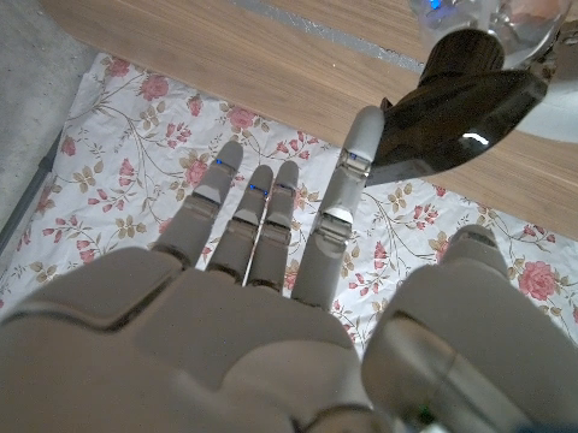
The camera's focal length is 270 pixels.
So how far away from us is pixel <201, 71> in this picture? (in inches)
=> 21.0 inches
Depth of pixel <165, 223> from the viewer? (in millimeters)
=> 580 millimeters
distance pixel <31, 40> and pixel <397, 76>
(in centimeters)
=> 69.3 centimeters
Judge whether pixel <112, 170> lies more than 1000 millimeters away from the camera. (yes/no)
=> No
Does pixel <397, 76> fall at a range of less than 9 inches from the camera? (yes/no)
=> No
